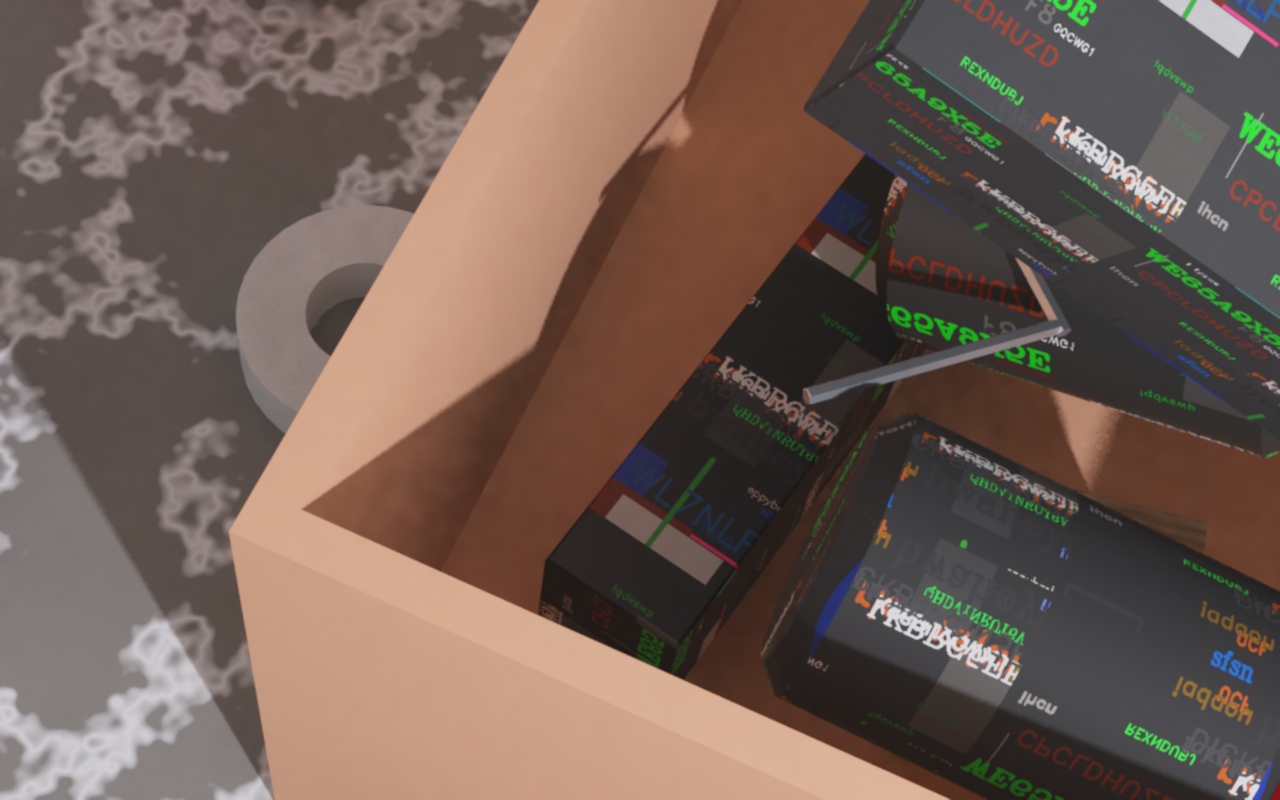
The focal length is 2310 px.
The hex key at column 953, row 354 appears at a camera distance of 0.521 meters.
Of the box at column 735, row 449 and pixel column 880, row 457, the camera is closer to pixel column 880, row 457.
The straight-line distance between pixel column 251, row 174 and the box at column 735, row 449 is 0.178 meters.
From the lens, pixel column 983, row 277 is about 0.550 meters away.
Comparing pixel column 673, row 767 with pixel column 946, row 793, the object at greater depth is pixel column 946, row 793.
Taking depth into account, pixel column 409, row 502 and the hex key at column 953, row 354 are 0.129 meters apart.
Between pixel column 409, row 502 and pixel column 251, row 174, the one that lies farther from the camera is pixel column 251, row 174.
